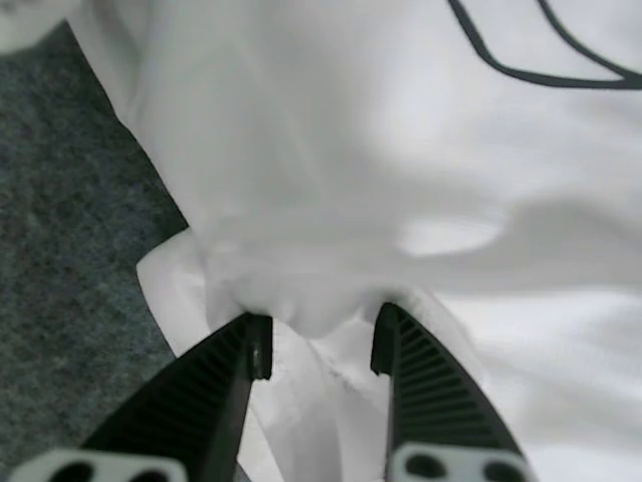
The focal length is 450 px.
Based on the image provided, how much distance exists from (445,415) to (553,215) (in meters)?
0.085

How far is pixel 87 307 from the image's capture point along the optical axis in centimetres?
15.6

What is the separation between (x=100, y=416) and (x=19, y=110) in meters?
0.107

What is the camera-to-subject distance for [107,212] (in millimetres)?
153

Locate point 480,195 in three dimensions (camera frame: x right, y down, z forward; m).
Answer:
(0.053, -0.013, 0.146)

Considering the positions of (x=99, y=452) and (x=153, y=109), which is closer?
(x=99, y=452)

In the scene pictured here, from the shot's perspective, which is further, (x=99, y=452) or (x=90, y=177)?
(x=90, y=177)

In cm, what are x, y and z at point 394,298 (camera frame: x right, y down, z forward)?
(2.5, 2.0, 14.3)

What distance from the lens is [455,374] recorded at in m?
0.105

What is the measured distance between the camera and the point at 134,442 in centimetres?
8.7

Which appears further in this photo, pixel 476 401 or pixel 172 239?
pixel 172 239

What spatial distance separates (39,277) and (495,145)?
0.156 m

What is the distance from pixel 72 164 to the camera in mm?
151

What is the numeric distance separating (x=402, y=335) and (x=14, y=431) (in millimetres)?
142

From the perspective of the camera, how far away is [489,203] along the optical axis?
146mm

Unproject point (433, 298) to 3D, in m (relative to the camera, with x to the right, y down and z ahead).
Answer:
(0.038, 0.020, 0.143)

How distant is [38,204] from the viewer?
0.152 m

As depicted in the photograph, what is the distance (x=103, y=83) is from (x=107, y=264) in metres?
0.059

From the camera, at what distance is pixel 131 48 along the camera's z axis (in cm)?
14.6

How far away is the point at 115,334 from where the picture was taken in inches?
6.21

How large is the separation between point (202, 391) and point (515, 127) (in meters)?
0.120
